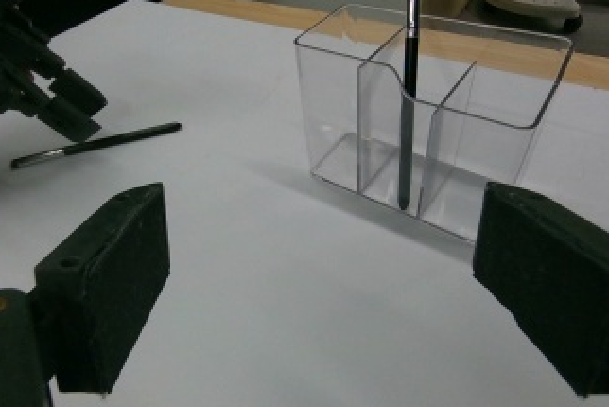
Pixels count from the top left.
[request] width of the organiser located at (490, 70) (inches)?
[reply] 4.9in
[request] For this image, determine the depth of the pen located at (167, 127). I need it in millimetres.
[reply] 354mm
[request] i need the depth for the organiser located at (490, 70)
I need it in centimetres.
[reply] 22.7cm
